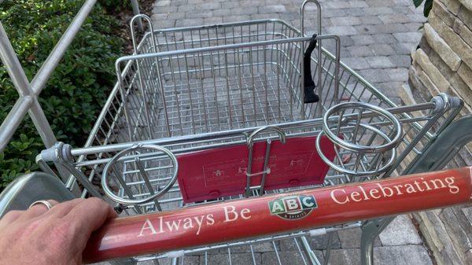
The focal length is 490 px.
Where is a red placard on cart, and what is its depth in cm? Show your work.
Location: (235, 164)
Edges: (178, 178), (334, 153)
Apparent span = √((334 − 178)² + (178 − 153)²) = 158 px
Real span ≈ 21.4 cm
Depth = focal length × real span / apparent span = 490 × 21.4 / 158 = 66.4 cm
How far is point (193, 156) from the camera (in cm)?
62.4
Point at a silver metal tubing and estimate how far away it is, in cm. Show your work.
Location: (234, 130)
Edges: (74, 152), (433, 105)
Apparent span = √((433 − 74)² + (152 − 105)²) = 362 px
Real span ≈ 42.6 cm
Depth = focal length × real span / apparent span = 490 × 42.6 / 362 = 57.7 cm
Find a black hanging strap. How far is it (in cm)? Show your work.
Location: (308, 73)
Edges: (309, 102), (314, 34)
Apparent span = √((314 − 309)² + (102 − 34)²) = 68 px
Real span ≈ 12.5 cm
Depth = focal length × real span / apparent span = 490 × 12.5 / 68 = 90.1 cm
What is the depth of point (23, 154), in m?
1.105
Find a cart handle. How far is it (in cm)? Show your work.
Location: (278, 214)
Edges: (86, 248), (470, 182)
Apparent span = √((470 − 86)² + (248 − 182)²) = 390 px
Real span ≈ 38.2 cm
Depth = focal length × real span / apparent span = 490 × 38.2 / 390 = 48.0 cm
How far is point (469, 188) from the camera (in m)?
0.487
